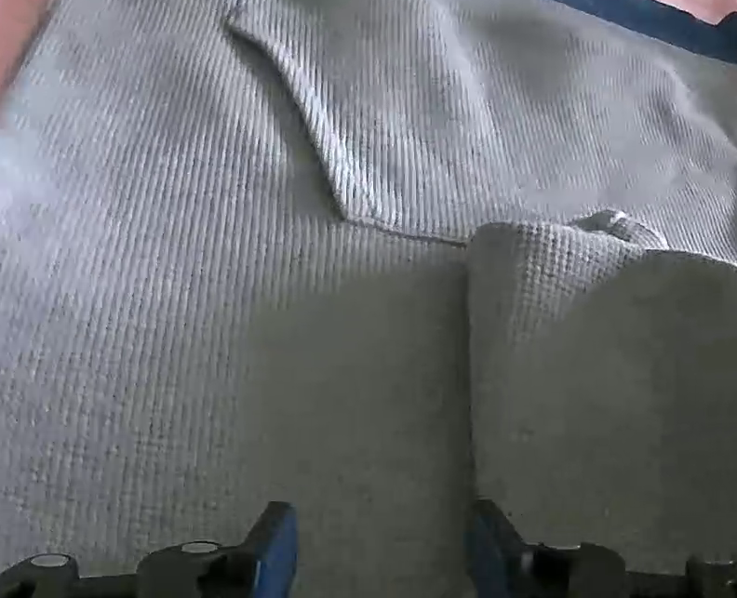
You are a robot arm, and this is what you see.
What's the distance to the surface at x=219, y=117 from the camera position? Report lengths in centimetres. It's about 25.0 cm away.
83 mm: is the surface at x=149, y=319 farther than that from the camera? Yes.
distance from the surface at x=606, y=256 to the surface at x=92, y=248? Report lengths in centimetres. I'd say 16.2 cm.
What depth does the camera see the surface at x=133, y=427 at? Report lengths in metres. Maybe 0.180 m.
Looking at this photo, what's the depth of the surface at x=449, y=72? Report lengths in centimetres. Somewhere near 29.8 cm.
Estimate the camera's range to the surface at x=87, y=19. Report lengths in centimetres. The surface at x=87, y=19 sits about 26.4 cm away.
